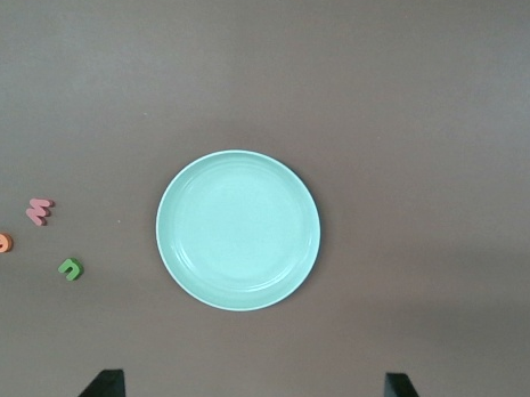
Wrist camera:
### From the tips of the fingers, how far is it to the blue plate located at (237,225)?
15 inches

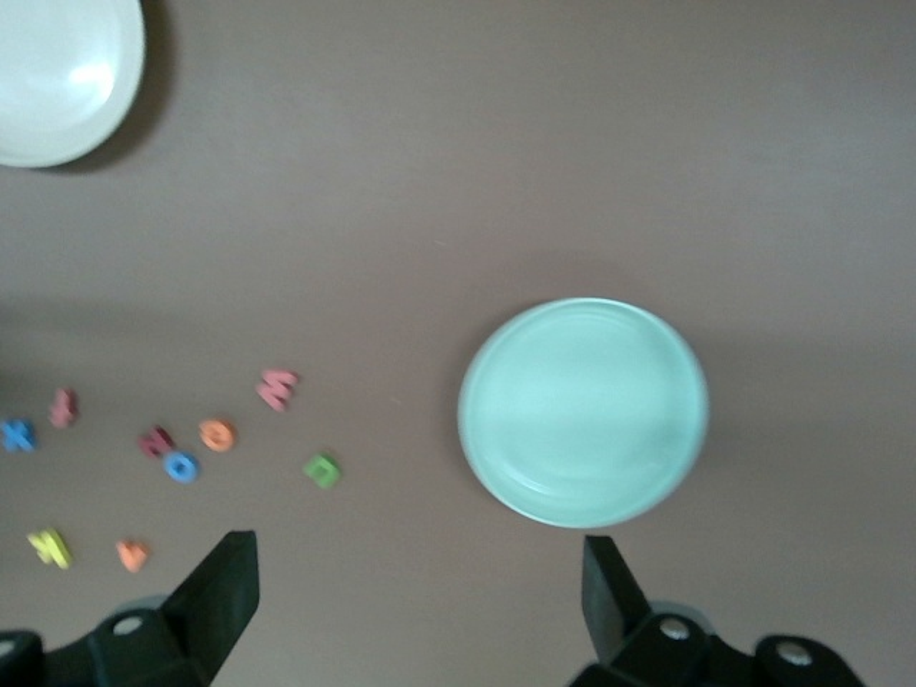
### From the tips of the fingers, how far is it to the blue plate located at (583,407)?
13 inches

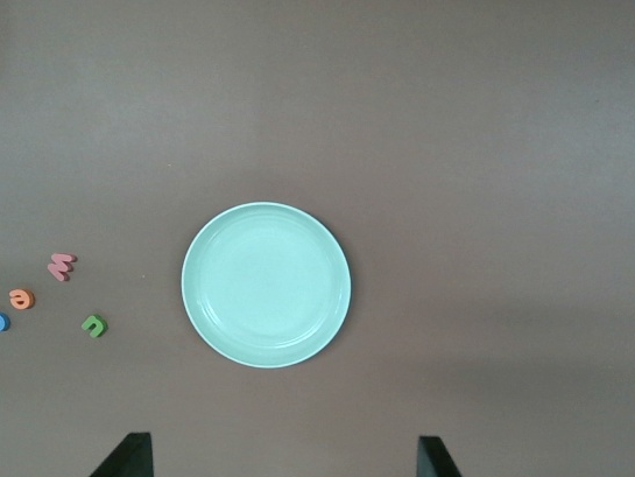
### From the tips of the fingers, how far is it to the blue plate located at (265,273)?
15 inches

